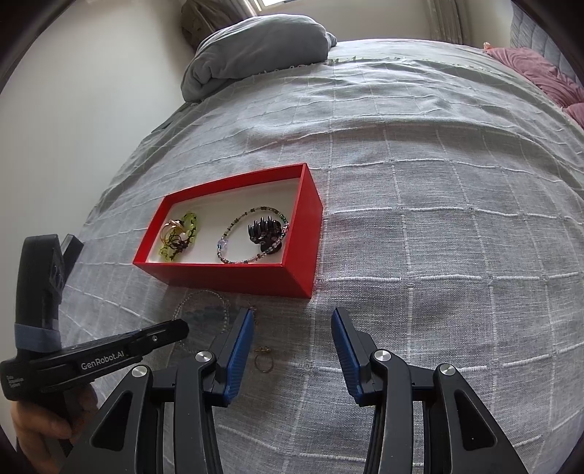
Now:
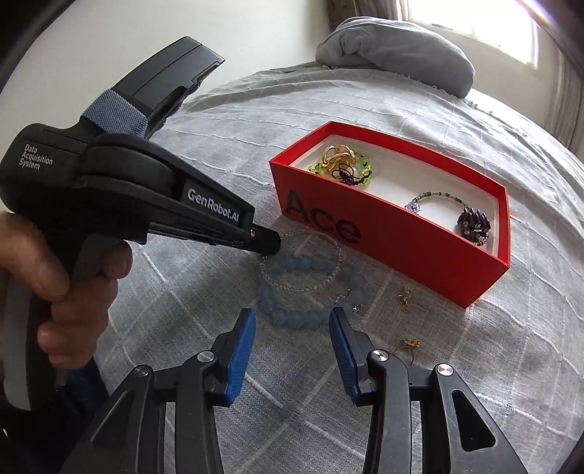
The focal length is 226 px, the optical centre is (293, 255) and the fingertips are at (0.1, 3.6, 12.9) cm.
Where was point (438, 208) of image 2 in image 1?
[245, 230]
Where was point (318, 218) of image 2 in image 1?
[182, 282]
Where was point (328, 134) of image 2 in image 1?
[168, 208]
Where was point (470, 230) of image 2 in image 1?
[260, 241]
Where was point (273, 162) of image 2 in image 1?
[136, 263]
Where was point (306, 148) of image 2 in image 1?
[154, 234]
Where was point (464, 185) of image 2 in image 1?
[271, 186]
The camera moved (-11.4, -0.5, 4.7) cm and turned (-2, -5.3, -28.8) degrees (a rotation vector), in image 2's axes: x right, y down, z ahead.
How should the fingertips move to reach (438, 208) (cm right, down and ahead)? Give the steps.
In image 1: (245, 230)
Lens distortion: too large to triangulate
Depth ≈ 13.4 cm
Right of the camera ≈ 10.3 cm
Down from the camera ≈ -3.4 cm
From the fingertips = (right, down, depth) - fingertips = (10.3, -3.4, 13.4) - (0.1, 3.6, 12.9) = (10.2, -7.0, 0.5) cm
Between the fingers? no
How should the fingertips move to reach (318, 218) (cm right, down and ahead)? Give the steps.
In image 1: (182, 282)
Lens distortion: too large to triangulate
Depth ≈ 17.4 cm
Right of the camera = (x - centre x) · depth / focal length = (318 - 293) · 17.4 / 226 = 1.9 cm
Down from the camera = (y - centre y) · depth / focal length = (218 - 255) · 17.4 / 226 = -2.8 cm
From the fingertips = (right, down, depth) - fingertips = (1.9, -2.8, 17.4) - (0.1, 3.6, 12.9) = (1.8, -6.4, 4.5) cm
Between the fingers? no
